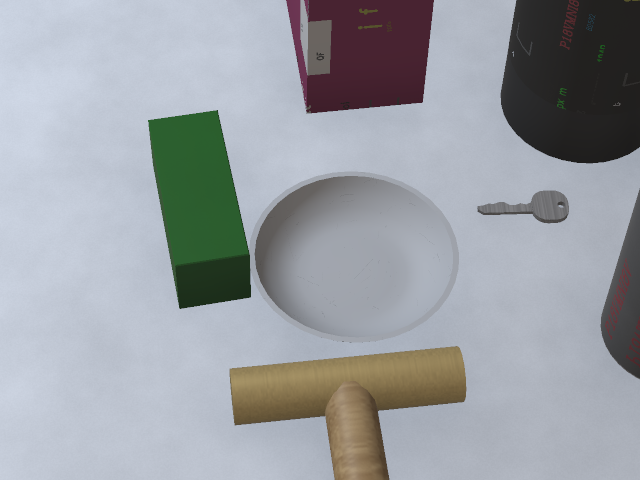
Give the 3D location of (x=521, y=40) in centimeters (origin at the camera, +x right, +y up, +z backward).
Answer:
(10.5, 10.4, -79.6)

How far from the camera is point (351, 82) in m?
0.832

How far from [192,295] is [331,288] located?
70 millimetres

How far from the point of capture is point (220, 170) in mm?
775

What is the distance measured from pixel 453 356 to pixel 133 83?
25.8 centimetres

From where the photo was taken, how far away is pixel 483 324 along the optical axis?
0.769 meters

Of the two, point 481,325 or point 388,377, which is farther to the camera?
point 481,325

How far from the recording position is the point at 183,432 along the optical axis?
72.9 cm

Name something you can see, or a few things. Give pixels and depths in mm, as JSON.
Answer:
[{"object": "block", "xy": [200, 209], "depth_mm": 760}, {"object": "key", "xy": [537, 207], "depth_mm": 809}]

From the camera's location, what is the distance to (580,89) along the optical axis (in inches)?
30.93

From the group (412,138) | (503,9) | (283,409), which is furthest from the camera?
(503,9)

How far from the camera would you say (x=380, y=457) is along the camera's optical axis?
69.9 cm

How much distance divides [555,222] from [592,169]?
43mm

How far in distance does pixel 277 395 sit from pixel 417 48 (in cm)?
21.5

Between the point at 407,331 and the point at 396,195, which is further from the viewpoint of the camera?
the point at 396,195

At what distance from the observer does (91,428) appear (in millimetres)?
730

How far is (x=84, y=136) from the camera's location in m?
0.836

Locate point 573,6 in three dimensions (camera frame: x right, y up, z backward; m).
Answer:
(0.123, 0.113, -0.745)
